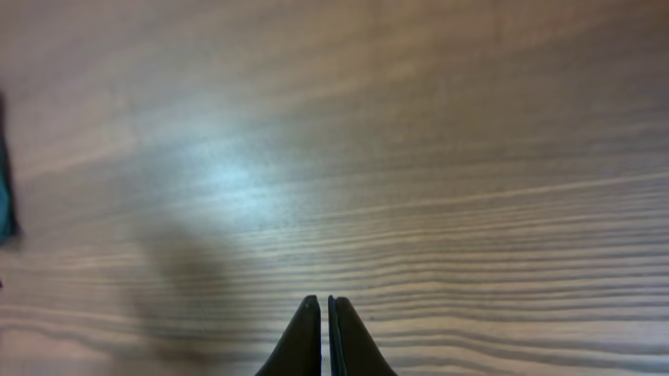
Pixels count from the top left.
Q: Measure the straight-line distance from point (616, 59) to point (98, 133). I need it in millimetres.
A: 590 millimeters
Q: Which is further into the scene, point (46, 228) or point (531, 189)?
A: point (46, 228)
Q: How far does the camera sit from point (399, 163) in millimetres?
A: 318 millimeters
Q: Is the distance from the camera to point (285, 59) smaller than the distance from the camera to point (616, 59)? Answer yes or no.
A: no
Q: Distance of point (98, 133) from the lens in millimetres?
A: 474 millimeters
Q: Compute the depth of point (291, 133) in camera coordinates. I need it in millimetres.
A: 362 millimeters
